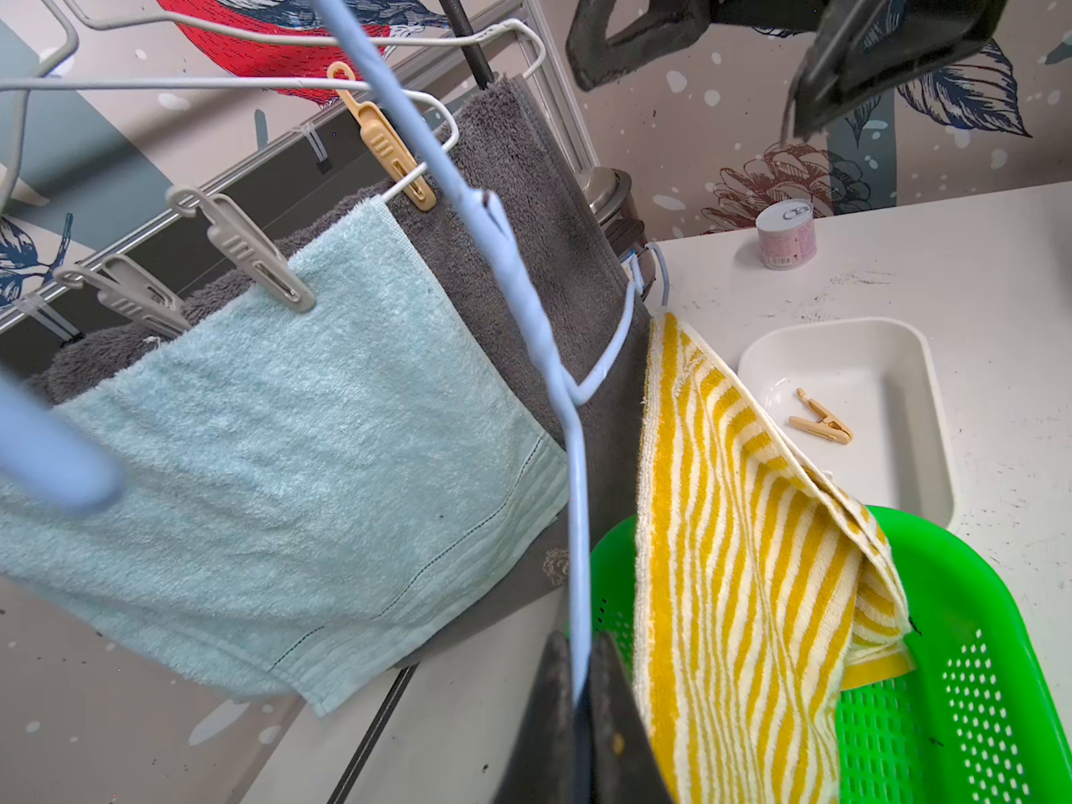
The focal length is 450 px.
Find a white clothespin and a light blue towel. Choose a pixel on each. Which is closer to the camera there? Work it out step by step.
White clothespin: at (238, 238), depth ≈ 19.8 cm
Light blue towel: at (350, 476), depth ≈ 29.6 cm
Depths: 19.8 < 29.6
Closer to the camera: white clothespin
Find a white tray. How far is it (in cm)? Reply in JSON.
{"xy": [859, 364], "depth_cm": 48.4}
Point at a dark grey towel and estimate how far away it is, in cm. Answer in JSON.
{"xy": [506, 155], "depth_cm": 27.1}
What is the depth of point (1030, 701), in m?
0.22
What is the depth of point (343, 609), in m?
0.34
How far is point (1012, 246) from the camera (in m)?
0.52
